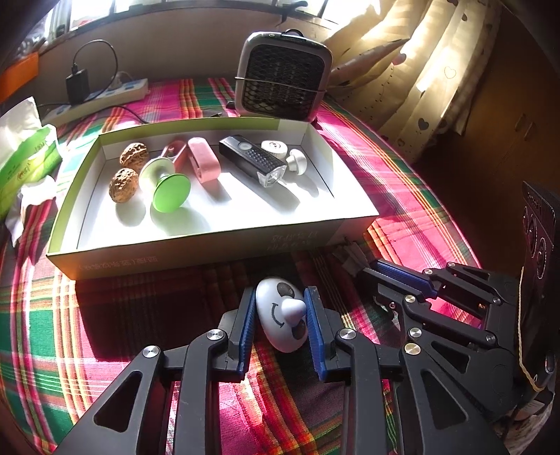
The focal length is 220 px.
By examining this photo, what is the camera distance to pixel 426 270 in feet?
0.433

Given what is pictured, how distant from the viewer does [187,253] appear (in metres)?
0.119

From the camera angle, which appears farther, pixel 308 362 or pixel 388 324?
pixel 388 324

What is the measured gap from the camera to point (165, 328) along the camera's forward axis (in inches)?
4.20

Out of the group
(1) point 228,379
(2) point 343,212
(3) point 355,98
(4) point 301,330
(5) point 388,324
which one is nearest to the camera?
(1) point 228,379

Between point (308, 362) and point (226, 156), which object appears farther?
point (226, 156)

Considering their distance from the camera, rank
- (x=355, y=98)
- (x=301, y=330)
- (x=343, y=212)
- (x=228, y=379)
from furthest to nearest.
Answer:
(x=355, y=98)
(x=343, y=212)
(x=301, y=330)
(x=228, y=379)

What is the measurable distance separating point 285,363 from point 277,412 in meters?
0.033

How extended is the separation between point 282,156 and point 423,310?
181 mm

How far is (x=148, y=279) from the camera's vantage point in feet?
0.398

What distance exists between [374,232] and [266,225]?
12.5 centimetres

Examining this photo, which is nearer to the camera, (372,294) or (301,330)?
(301,330)

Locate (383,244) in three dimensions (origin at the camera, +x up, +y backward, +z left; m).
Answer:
(-0.016, -0.190, -0.100)

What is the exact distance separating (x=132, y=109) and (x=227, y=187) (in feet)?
0.831

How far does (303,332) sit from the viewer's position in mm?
106

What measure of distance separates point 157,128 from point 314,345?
225 mm

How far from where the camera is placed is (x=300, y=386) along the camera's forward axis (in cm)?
10.4

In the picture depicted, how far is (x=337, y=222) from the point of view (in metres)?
0.144

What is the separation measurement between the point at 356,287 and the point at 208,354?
12.4cm

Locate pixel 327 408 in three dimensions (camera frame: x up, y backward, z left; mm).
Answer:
(-111, -96, -30)

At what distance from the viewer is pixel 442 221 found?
0.253m

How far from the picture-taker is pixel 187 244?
11.2cm

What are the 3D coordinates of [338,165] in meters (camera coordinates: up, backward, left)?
(0.059, -0.196, -0.056)
